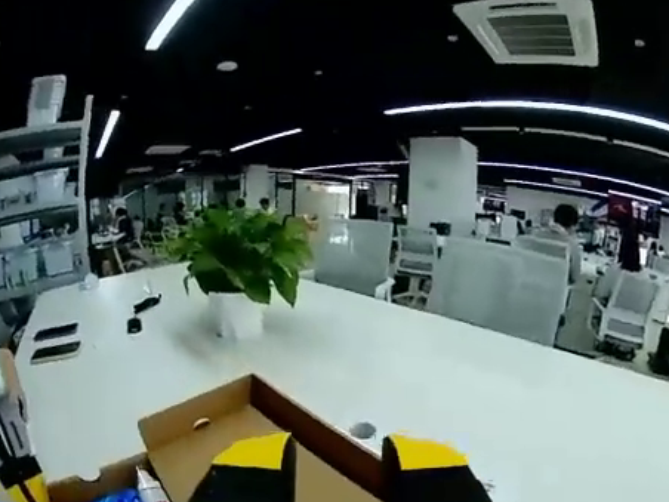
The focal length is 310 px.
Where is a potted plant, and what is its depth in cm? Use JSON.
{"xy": [241, 253], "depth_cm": 69.7}
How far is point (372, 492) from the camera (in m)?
0.245
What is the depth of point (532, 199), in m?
4.455
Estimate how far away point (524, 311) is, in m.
0.825
